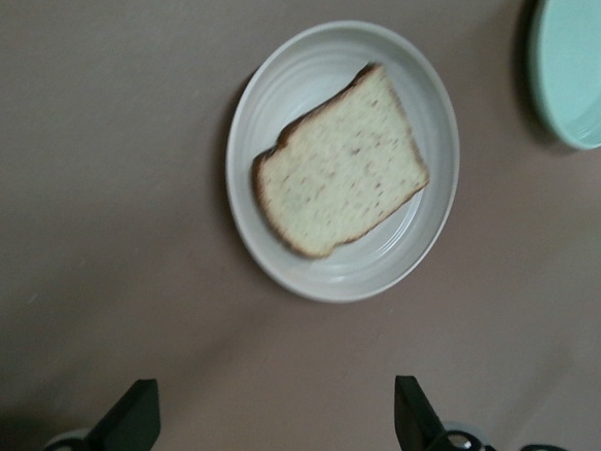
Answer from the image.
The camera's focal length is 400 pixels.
> i need the depth for the spot at pixel (386, 411)
Around 378 millimeters.
> i need the depth for the spot at pixel (349, 194)
Around 304 millimeters.
> Taking depth into account, what's the distance between the spot at pixel (54, 402) and the spot at pixel (32, 173)?
Around 141 millimeters.
> What's the z-distance of the spot at pixel (54, 402) from the camera?
Around 245 millimeters.
